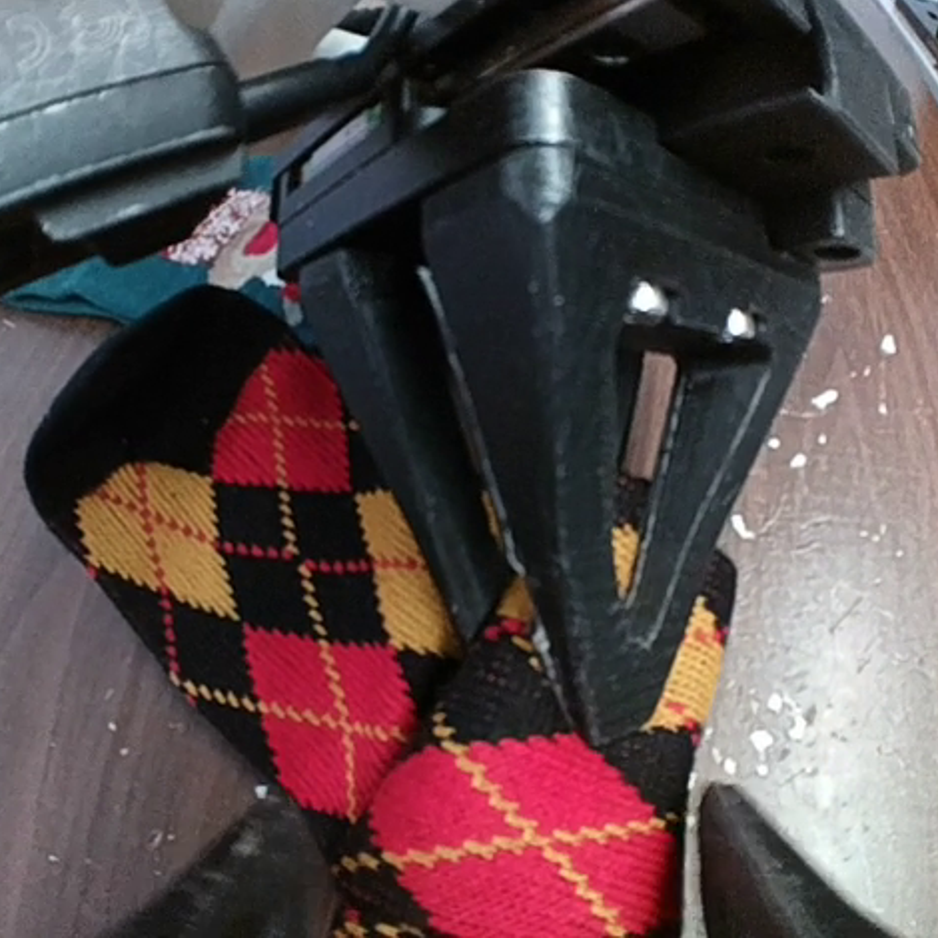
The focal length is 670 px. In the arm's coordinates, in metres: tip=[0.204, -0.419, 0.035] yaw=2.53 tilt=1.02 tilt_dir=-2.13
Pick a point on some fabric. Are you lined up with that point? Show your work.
Fabric: pixel (204, 469)
Going straight down, the gripper lands at: (501, 820)
Gap right in the picture ≈ -0.070 m
Gap up in the picture ≈ 0.073 m
Picture right, in the arm's axes = (cos(yaw), sin(yaw)) = (cos(2.53), sin(2.53)) = (-0.819, 0.574)
Picture up, in the arm's axes = (-sin(yaw), cos(yaw)) = (-0.574, -0.819)
Move = gap right × picture right + gap up × picture up = -0.070 × (-0.819, 0.574) + 0.073 × (-0.574, -0.819) = (0.015, -0.100) m
Target = tip + move = (0.204, -0.419) + (0.015, -0.100) = (0.219, -0.519) m
Distance to move = √(0.015² + (-0.100)²) = 0.101 m
Lined up (within 0.02 m)? 0.101 ≥ 0.02, so no
